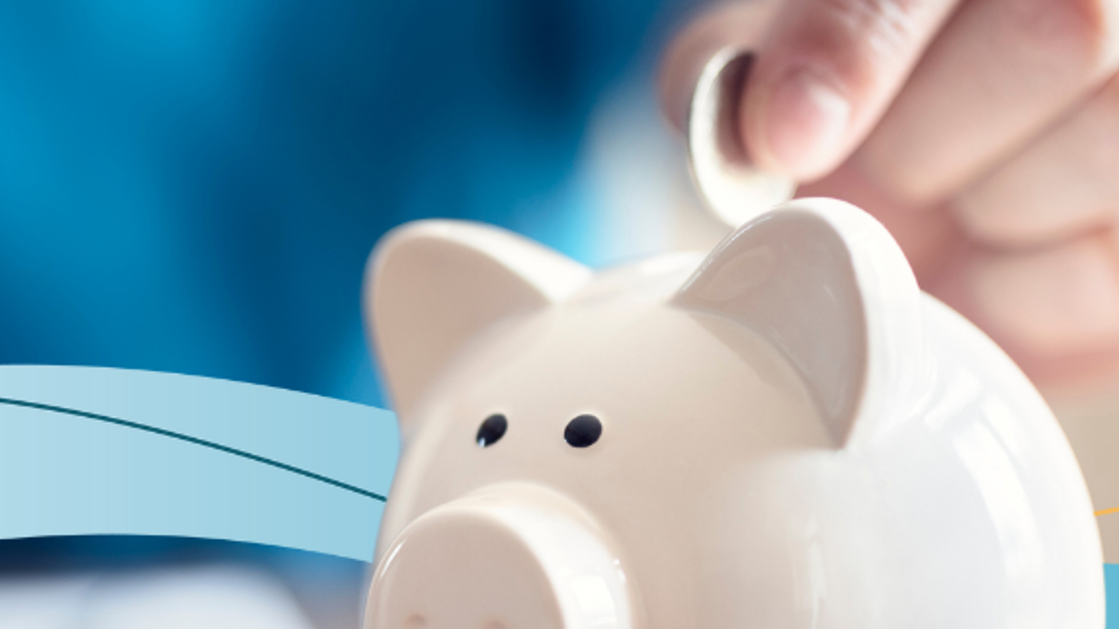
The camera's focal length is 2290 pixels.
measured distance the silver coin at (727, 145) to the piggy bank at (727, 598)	9 centimetres.
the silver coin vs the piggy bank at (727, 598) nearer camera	The piggy bank.
